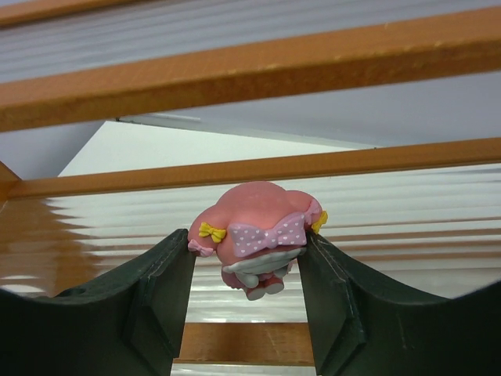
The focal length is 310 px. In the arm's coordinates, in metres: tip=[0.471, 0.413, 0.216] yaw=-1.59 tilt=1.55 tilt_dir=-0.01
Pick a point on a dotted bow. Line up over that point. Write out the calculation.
Dotted bow: pixel (249, 239)
Going straight down, the gripper lands at: (242, 225)
Gap right in the picture ≈ 0.008 m
Gap up in the picture ≈ -0.024 m
Picture right, in the arm's axes = (cos(yaw), sin(yaw)) = (cos(-1.59), sin(-1.59)) = (-0.019, -1.000)
Picture up, in the arm's axes = (-sin(yaw), cos(yaw)) = (1.000, -0.019)
Move = gap right × picture right + gap up × picture up = 0.008 × (-0.019, -1.000) + (-0.024) × (1.000, -0.019) = (-0.024, -0.008) m
Goal = tip + move = (0.471, 0.413) + (-0.024, -0.008) = (0.447, 0.405) m
Length of the move = √((-0.024)² + (-0.008)²) = 0.025 m
Already lined up (within 0.02 m)? 0.025 ≥ 0.02, so no
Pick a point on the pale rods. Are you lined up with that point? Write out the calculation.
Pale rods: pixel (407, 196)
Going straight down, the gripper lands at: (242, 225)
Gap right in the picture ≈ 0.102 m
Gap up in the picture ≈ 0.049 m
Picture right, in the arm's axes = (cos(yaw), sin(yaw)) = (cos(-1.59), sin(-1.59)) = (-0.019, -1.000)
Picture up, in the arm's axes = (-sin(yaw), cos(yaw)) = (1.000, -0.019)
Move = gap right × picture right + gap up × picture up = 0.102 × (-0.019, -1.000) + 0.049 × (1.000, -0.019) = (0.047, -0.103) m
Goal = tip + move = (0.471, 0.413) + (0.047, -0.103) = (0.518, 0.310) m
Length of the move = √(0.047² + (-0.103)²) = 0.113 m
Lined up (within 0.02 m)? 0.113 ≥ 0.02, so no
